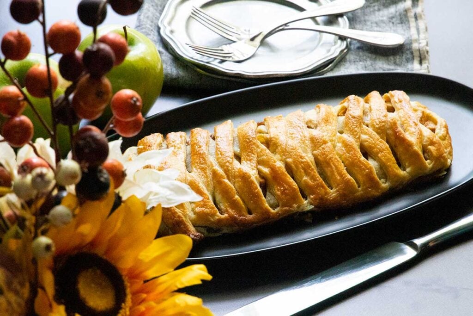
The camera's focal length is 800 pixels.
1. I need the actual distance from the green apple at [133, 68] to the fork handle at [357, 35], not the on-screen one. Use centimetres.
27.8 cm
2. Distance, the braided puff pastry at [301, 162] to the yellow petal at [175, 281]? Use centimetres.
20.8 cm
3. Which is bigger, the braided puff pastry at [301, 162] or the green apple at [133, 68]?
The braided puff pastry
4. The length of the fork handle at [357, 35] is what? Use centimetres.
14.0 cm
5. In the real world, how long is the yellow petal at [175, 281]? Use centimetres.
4.4 cm
